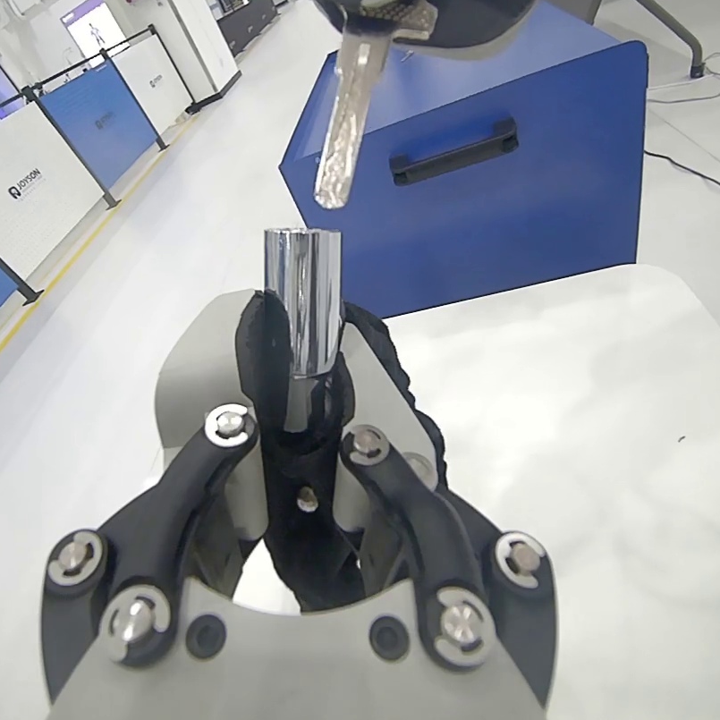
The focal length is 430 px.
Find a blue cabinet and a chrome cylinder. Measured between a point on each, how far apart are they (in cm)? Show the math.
Blue cabinet: pixel (472, 159), depth ≈ 47.0 cm
Chrome cylinder: pixel (300, 302), depth ≈ 11.0 cm
Offset across the image ≈ 26.6 cm
Depth offset = 47.0 - 11.0 = 36.0 cm
Total distance = √(offset across the image² + depth offset²) = √(26.6² + 36.0²) = 44.8 cm
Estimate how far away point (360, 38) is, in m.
0.085
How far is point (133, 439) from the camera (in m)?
1.564
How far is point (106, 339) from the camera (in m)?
2.226
